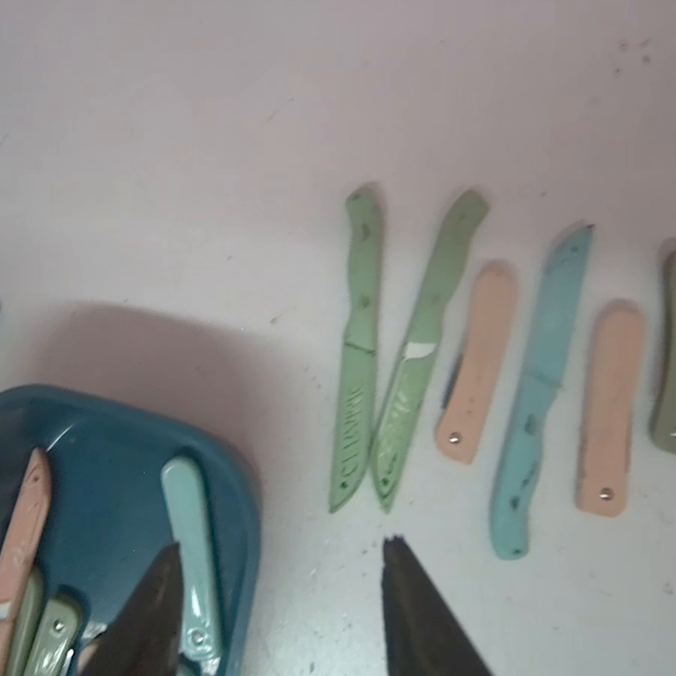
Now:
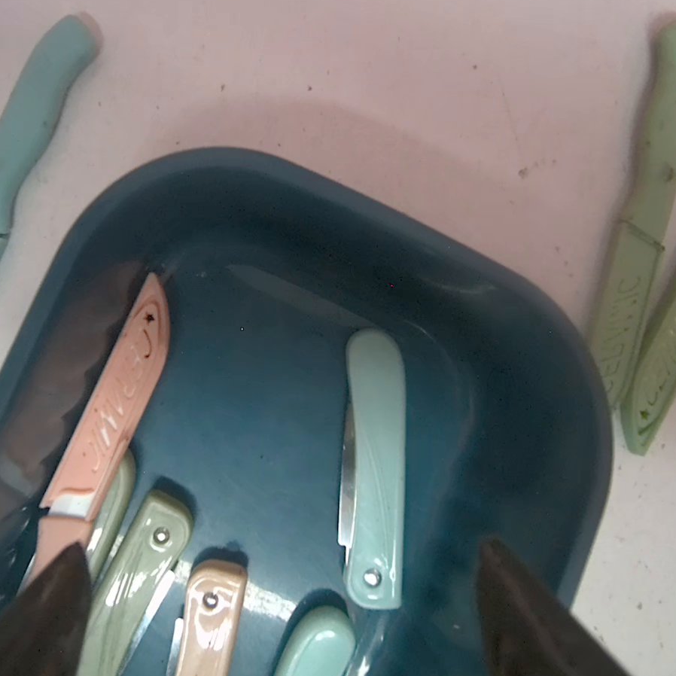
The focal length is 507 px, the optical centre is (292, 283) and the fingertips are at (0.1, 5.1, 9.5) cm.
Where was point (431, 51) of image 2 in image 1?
[199, 255]
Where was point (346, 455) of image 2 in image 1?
[169, 551]
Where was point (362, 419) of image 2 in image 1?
[176, 524]
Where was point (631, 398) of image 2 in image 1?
[373, 471]
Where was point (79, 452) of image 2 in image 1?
[1, 575]
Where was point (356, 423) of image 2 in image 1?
[173, 527]
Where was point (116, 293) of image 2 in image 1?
[13, 466]
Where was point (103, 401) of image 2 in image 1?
[12, 539]
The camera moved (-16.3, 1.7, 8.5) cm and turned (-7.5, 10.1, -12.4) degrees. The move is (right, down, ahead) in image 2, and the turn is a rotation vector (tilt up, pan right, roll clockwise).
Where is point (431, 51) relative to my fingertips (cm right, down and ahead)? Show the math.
In image 1: (199, 255)
Lens distortion: small
Without the rotation = (199, 255) rotated by (7.5, -10.1, 12.4) degrees = (117, 154)
Parallax in x = 117 - 431 = -314 px
Pixels from centre = 117 - 292 = -175 px
Depth = (focal length * move right - pixels from centre * move ahead) / parallax = (507 * (-16.3) - (-175) * 8.5) / (-314) = (-8264.1 - (-1487.5)) / (-314) = -6776.6 / (-314) = 21.6 cm
Right of the camera: about 6.0 cm
Down from the camera: about -9.2 cm
Offset = (right, down, depth) - fingertips = (6.0, -9.2, 21.6) - (0.1, 5.1, 9.5) = (5.9, -14.3, 12.1) cm
Between the fingers? no
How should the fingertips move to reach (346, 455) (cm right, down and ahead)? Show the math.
In image 1: (169, 551)
Lens distortion: small
Without the rotation = (169, 551) rotated by (7.5, -10.1, 12.4) degrees = (30, 445)
Parallax in x = 30 - 346 = -316 px
Pixels from centre = 30 - 292 = -262 px
Depth = (focal length * move right - pixels from centre * move ahead) / parallax = (507 * (-16.3) - (-262) * 8.5) / (-316) = (-8264.1 - (-2227)) / (-316) = -6037.1 / (-316) = 19.1 cm
Right of the camera: about 2.0 cm
Down from the camera: about 6.1 cm
Offset = (right, down, depth) - fingertips = (2.0, 6.1, 19.1) - (0.1, 5.1, 9.5) = (1.9, 1.0, 9.6) cm
Between the fingers? no
